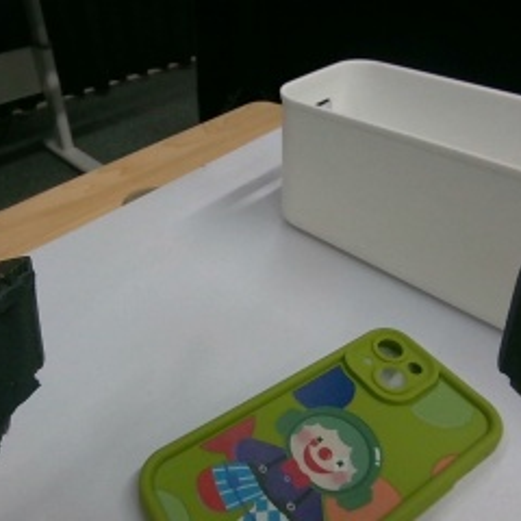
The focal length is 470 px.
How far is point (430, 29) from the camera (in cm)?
85.9
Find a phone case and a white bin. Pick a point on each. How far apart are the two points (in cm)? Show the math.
Phone case: at (352, 443), depth ~ 19.7 cm
White bin: at (461, 179), depth ~ 22.6 cm
Difference in the image plane ~ 13.1 cm
Depth difference = 22.6 - 19.7 = 2.9 cm
Straight-line distance = sqrt(difference in the image plane**2 + depth difference**2) = sqrt(13.1**2 + 2.9**2) = 13.4 cm
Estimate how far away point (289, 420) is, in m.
0.206
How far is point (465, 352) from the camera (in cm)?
24.8
